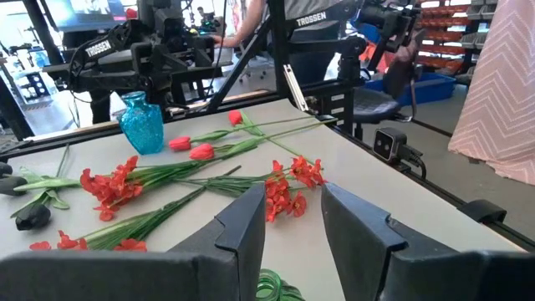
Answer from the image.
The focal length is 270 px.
1. After rotating the image 180 degrees, would the blue vase be shown higher than the computer monitor?
yes
2. Would the computer monitor need a longer hook than the blue vase to pull it in to the camera?
yes
3. If depth keying removed only the more distant of the blue vase and the computer monitor, would the computer monitor disappear from the picture?
yes
